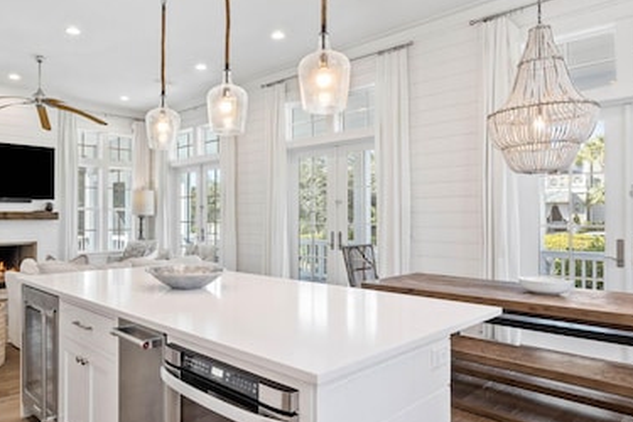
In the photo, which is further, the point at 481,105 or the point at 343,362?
the point at 481,105

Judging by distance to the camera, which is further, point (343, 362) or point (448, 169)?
point (448, 169)

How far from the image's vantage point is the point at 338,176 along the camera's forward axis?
229 inches

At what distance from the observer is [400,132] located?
16.5 feet

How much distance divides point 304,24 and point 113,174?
4768 millimetres

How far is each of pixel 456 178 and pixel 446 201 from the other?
0.25m

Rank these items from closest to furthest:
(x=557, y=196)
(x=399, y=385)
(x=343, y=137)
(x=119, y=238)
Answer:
(x=399, y=385) → (x=557, y=196) → (x=343, y=137) → (x=119, y=238)

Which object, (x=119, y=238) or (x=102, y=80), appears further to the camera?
(x=119, y=238)

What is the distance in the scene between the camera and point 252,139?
6584mm

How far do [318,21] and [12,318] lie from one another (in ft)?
13.6

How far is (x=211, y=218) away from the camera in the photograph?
755 cm

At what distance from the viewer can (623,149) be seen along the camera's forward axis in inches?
162

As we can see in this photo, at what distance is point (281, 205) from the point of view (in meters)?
6.15

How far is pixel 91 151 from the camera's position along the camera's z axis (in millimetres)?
7617

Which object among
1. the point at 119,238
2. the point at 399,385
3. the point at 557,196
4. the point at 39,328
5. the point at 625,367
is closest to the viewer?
the point at 399,385

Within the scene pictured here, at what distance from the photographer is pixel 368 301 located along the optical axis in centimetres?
207

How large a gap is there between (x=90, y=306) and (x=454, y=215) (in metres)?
3.67

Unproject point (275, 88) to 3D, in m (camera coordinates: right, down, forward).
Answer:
(-0.58, -1.63, 6.23)

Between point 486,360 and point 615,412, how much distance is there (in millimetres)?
833

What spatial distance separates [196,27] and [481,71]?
9.28 ft

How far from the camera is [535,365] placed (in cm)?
279

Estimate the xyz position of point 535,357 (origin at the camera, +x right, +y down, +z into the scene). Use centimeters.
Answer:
(122, 84, 294)

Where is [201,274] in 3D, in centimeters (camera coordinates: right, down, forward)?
(-58, 31, 225)
